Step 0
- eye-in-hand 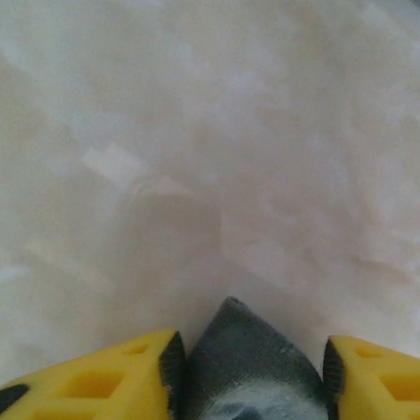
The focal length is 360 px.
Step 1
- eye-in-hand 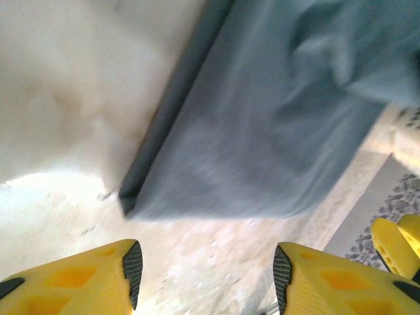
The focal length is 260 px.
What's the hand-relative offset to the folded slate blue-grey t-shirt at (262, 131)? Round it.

right by 0.03 meters, up by 0.02 meters and forward by 0.08 meters

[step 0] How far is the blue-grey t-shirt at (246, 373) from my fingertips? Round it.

0.01 meters

